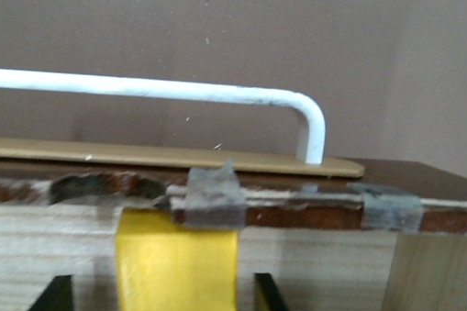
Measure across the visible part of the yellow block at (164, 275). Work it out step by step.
Physical size ≈ 4.5 cm
Edges: (116, 275), (236, 275)
Size in pixels = 236 - 116 = 120 px
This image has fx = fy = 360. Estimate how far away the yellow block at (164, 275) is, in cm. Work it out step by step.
Depth = focal length × physical size / size in pixels = 360 × 4.5 / 120 = 13.5 cm
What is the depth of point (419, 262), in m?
0.185
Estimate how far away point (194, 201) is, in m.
0.119
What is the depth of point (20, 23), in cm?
26.9
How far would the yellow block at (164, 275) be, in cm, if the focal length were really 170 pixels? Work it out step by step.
Depth = focal length × physical size / size in pixels = 170 × 4.5 / 120 = 6.4 cm
